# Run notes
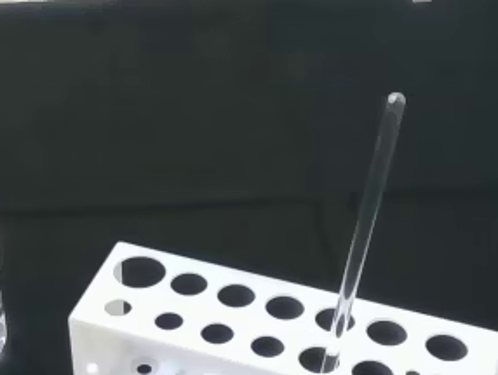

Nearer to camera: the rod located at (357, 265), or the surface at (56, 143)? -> The rod located at (357, 265).
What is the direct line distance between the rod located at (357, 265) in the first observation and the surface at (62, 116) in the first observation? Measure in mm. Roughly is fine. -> ~440 millimetres.
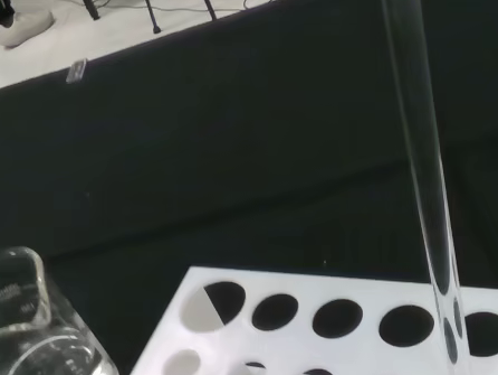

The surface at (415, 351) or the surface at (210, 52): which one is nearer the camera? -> The surface at (415, 351).
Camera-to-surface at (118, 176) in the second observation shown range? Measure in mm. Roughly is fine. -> ~578 millimetres.
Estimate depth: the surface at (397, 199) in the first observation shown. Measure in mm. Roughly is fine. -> ~823 millimetres.
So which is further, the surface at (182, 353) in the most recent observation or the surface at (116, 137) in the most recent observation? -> The surface at (116, 137) in the most recent observation.
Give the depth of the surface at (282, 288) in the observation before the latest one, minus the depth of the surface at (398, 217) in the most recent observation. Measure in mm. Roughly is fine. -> 172 millimetres.
